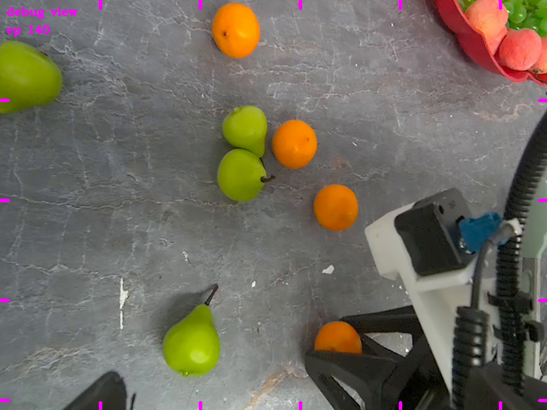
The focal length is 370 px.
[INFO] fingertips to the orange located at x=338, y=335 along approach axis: 118 mm
